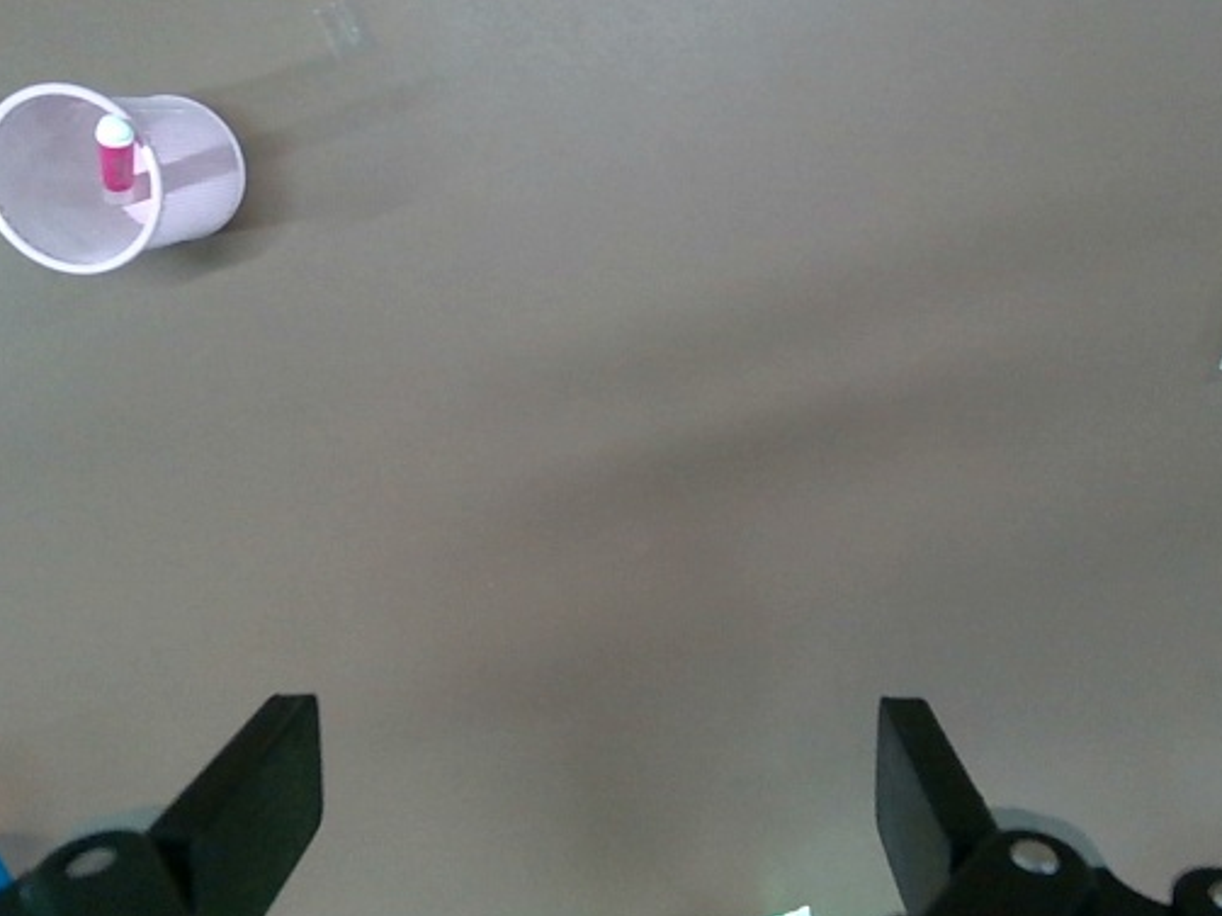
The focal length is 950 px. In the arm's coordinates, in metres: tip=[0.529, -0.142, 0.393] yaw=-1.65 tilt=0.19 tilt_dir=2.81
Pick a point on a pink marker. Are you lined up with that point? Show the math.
Pink marker: at (112, 134)
Where the gripper would land: (678, 276)
Offset right in the image ~ -0.255 m
Offset up in the image ~ 0.091 m
Image right, in the arm's axes = (cos(yaw), sin(yaw)) = (cos(-1.65), sin(-1.65)) = (-0.079, -0.997)
Image up, in the arm's axes = (-sin(yaw), cos(yaw)) = (0.997, -0.079)
Move = offset right * image right + offset up * image up = -0.255 * (-0.079, -0.997) + 0.091 * (0.997, -0.079) = (0.111, 0.247) m
Target = tip + move = (0.529, -0.142) + (0.111, 0.247) = (0.640, 0.105) m
Length of the move = sqrt(0.111**2 + 0.247**2) = 0.271 m
Lined up (within 0.02 m)? 0.271 >= 0.02, so no
